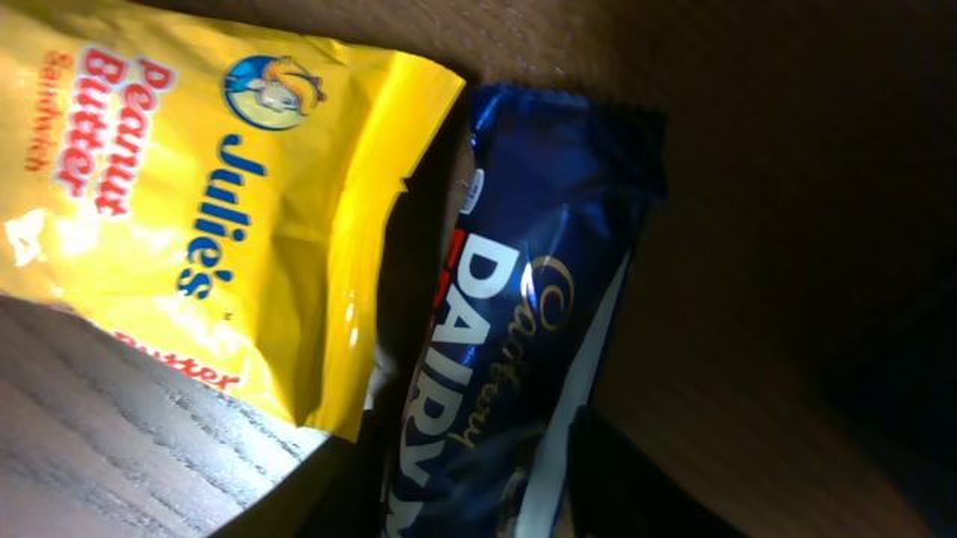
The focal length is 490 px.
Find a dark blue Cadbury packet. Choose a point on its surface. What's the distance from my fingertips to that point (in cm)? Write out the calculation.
Where the fingertips would meet: pixel (473, 445), depth ~ 9.5 cm
Dark blue Cadbury packet: pixel (565, 189), depth ~ 7.3 cm
Forward = object depth - fingertip depth = 7.3 - 9.5 = -2.2 cm
Right of the fingertips ~ 1.4 cm
Down from the fingertips ~ -4.7 cm
Distance = sqrt(forward**2 + right**2 + down**2) = sqrt((-2.2)**2 + 1.4**2 + (-4.7)**2) = 5.4 cm
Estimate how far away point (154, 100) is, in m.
0.07
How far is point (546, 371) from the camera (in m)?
0.08
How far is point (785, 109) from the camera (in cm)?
9.3
